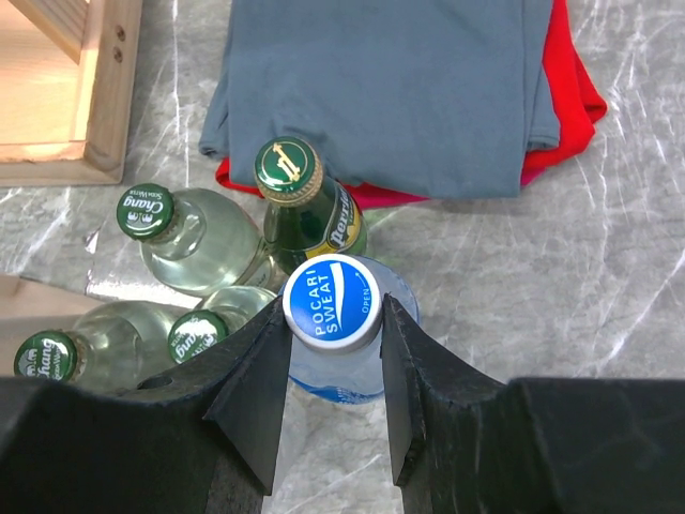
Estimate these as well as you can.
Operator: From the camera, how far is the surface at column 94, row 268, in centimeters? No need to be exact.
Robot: It's 36cm away.
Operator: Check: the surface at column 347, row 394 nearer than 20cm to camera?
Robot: Yes
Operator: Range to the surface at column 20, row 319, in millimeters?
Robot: I'd estimate 214mm.
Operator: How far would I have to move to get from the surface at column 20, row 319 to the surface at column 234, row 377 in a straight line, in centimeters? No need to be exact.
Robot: It comes to 20cm.
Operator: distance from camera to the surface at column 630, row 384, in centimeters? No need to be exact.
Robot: It's roughly 3cm from the lens.
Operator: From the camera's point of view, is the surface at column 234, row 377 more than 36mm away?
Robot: Yes
